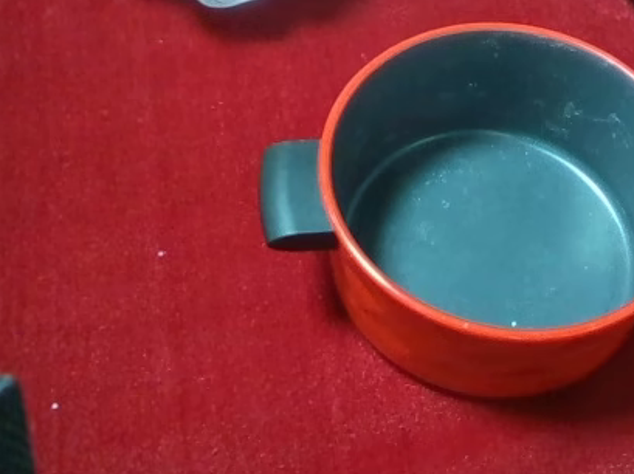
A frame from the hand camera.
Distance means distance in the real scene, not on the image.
The straight-line distance between the spot at pixel [343, 412] and the spot at pixel [628, 470] is 11 cm.
The straight-line distance between the spot at pixel [89, 364] and the spot at pixel [337, 350] is 10 cm.
The straight-line distance between the spot at pixel [89, 400] and the spot at pixel [337, 423] is 10 cm.
